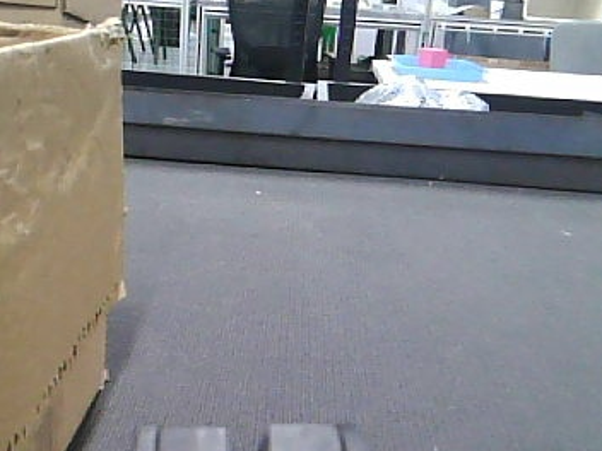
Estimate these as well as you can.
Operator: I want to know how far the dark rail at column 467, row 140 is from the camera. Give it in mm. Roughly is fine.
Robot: It's 1081 mm away.
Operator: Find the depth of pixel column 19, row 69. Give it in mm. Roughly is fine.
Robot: I'd say 279 mm.
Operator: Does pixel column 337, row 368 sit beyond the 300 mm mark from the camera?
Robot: Yes
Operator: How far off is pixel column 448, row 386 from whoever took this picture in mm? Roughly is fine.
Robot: The depth is 503 mm.
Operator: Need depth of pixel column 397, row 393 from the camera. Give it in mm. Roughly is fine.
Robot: 488 mm from the camera.
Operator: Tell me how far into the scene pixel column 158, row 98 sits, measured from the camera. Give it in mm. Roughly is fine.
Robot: About 1063 mm from the camera.
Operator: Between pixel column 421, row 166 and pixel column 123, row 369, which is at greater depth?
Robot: Pixel column 421, row 166.
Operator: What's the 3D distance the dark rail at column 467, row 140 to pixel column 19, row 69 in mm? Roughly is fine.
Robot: Approximately 858 mm.
